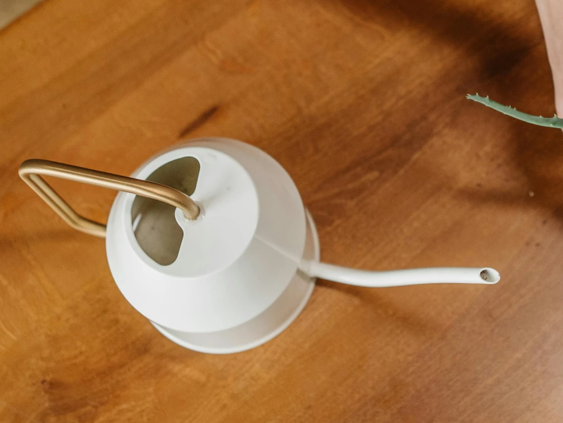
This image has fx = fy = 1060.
> Let me know the depth of the white watering can at (218, 245). Answer in cm. Just the number.
56.3
> Tell me how far into the scene pixel (334, 169) sits, measured from the camera. Answer in cm. Just the number.
70.8
> What's the distance from my viewpoint to pixel (11, 260) (cm)? Just the number.
69.3
